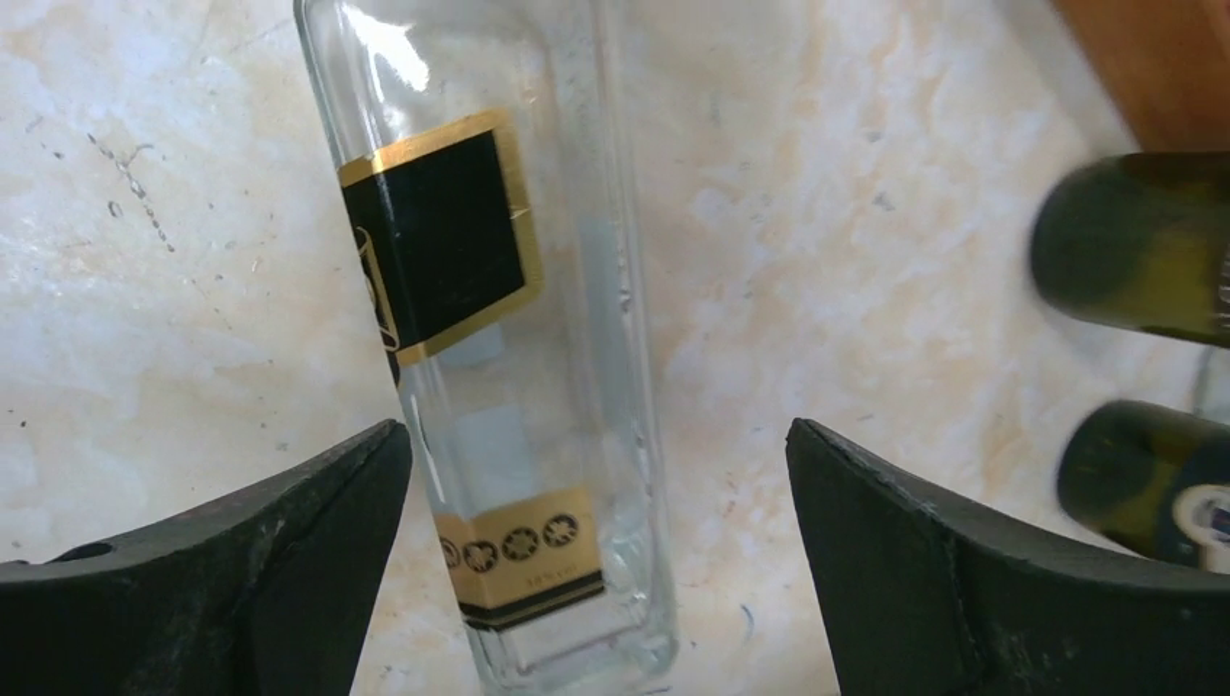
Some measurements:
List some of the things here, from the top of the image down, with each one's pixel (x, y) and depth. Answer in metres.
- clear glass bottle: [482, 163]; 0.127 m
- dark green bottle: [1134, 241]; 0.237 m
- dark green bottle: [1153, 480]; 0.286 m

